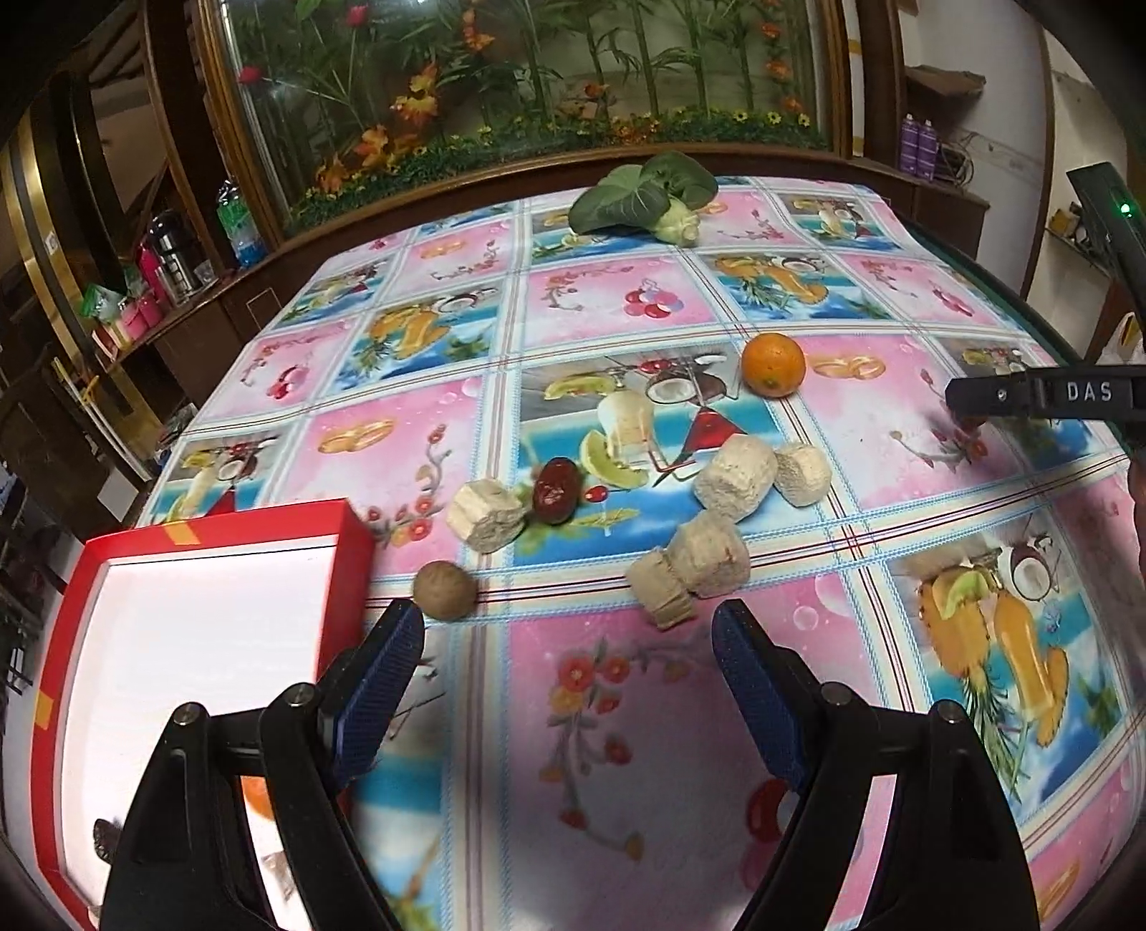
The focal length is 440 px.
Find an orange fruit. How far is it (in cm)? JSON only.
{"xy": [773, 367], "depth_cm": 18.2}
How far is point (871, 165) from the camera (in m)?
0.843
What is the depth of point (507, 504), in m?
0.159
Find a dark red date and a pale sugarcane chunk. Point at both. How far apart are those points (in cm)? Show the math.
Dark red date: at (559, 480), depth ~ 17.0 cm
Pale sugarcane chunk: at (734, 483), depth ~ 14.6 cm
Gap in the image plane ~ 6.1 cm
Depth gap = 17.0 - 14.6 = 2.4 cm
Straight-line distance = sqrt(gap in the image plane**2 + depth gap**2) = sqrt(6.1**2 + 2.4**2) = 6.6 cm
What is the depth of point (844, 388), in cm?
19.9
